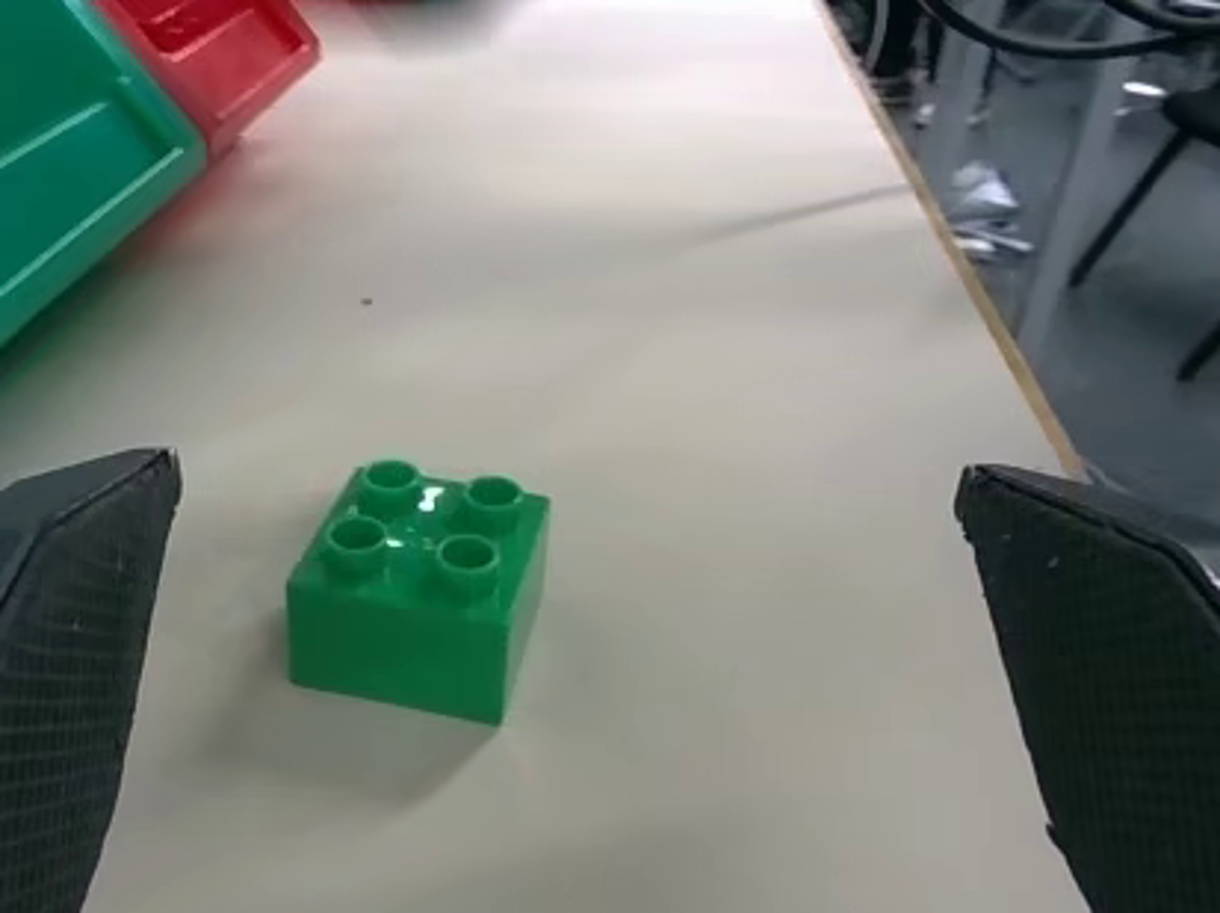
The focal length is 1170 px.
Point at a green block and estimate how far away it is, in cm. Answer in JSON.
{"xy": [415, 595], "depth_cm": 16.3}
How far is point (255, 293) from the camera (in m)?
0.292
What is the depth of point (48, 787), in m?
0.072
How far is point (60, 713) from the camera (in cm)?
7.4
